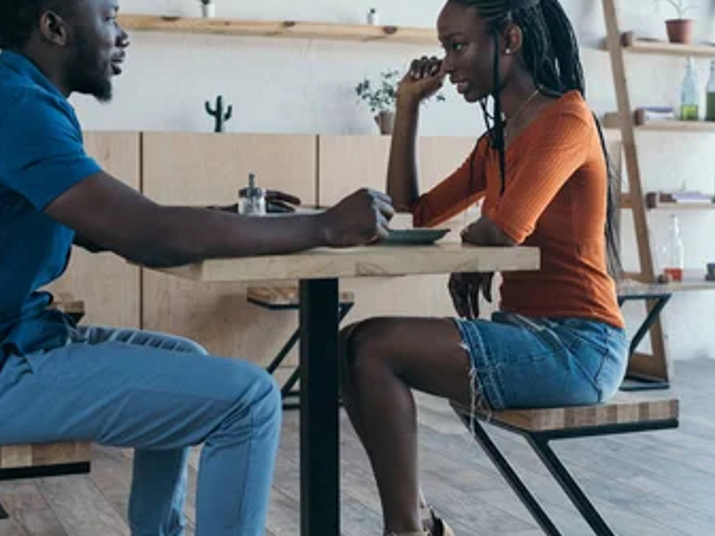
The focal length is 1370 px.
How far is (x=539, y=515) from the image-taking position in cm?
271

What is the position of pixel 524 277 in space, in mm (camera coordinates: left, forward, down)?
(-303, 2476, 17)

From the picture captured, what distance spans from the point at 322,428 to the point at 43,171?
620mm

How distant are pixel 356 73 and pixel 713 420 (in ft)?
6.58

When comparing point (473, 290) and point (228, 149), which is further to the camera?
point (228, 149)

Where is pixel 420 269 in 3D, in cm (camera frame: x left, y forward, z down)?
(-9, 205, 0)

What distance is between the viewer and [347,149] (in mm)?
5207

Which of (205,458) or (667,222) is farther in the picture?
(667,222)

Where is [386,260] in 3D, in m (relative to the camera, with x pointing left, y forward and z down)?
(-0.04, 2.02, -0.01)

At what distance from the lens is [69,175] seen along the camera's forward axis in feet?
6.28

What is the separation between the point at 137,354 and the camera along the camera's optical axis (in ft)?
6.72

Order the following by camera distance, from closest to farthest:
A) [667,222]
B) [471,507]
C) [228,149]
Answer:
[471,507], [228,149], [667,222]

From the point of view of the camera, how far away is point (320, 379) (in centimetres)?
221

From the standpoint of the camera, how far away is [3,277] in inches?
80.5

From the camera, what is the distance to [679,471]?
12.3 feet

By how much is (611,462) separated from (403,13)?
93.1 inches

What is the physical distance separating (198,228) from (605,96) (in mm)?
4293

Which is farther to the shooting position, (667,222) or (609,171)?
(667,222)

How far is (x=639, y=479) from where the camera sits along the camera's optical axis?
3646 mm

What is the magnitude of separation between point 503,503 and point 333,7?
2.64 m

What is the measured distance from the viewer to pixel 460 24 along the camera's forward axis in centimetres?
248

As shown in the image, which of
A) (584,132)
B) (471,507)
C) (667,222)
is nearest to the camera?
(584,132)

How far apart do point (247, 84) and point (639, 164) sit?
173 centimetres
